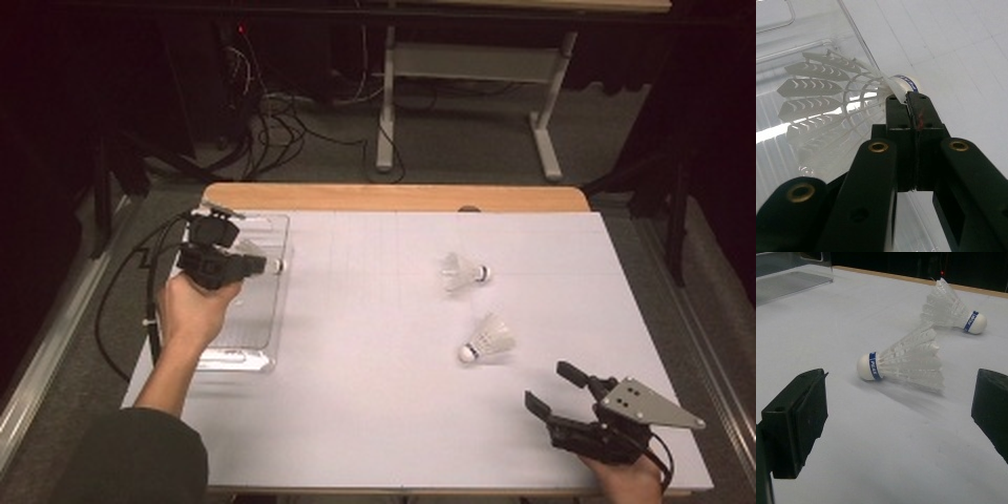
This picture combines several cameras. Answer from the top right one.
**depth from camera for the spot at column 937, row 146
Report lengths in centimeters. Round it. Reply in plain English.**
From the lens, the spot at column 937, row 146 is about 9 centimeters away.

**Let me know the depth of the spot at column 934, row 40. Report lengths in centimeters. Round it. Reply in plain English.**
The range from the camera to the spot at column 934, row 40 is 27 centimeters.

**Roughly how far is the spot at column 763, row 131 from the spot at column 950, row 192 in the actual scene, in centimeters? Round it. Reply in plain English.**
Measured in 3D, the distance from the spot at column 763, row 131 to the spot at column 950, row 192 is 20 centimeters.

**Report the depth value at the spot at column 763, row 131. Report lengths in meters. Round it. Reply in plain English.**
The camera is separated from the spot at column 763, row 131 by 0.22 meters.

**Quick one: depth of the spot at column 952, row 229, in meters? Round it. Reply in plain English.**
Looking through the camera, the spot at column 952, row 229 is about 0.07 meters away.

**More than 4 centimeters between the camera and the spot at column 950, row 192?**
Yep

